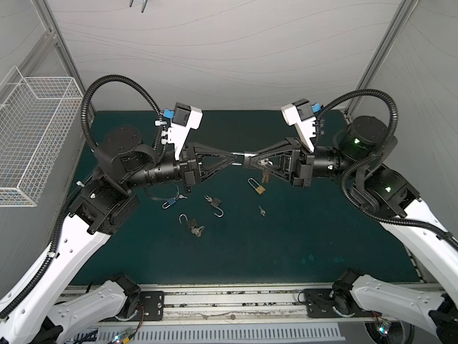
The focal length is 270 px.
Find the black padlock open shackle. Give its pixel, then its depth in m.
(216, 201), 0.950 m
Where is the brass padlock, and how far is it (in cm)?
(260, 189), 97.8 cm
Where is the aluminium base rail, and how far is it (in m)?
(311, 298), 0.768 m
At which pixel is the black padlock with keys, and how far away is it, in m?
(197, 230), 0.885 m
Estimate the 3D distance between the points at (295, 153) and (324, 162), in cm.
5.8
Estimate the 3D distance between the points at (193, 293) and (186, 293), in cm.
2.3
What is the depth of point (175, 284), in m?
0.788
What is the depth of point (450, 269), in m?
0.409
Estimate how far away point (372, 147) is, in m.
0.417
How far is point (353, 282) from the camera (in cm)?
65.4
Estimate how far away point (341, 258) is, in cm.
83.7
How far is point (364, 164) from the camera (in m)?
0.450
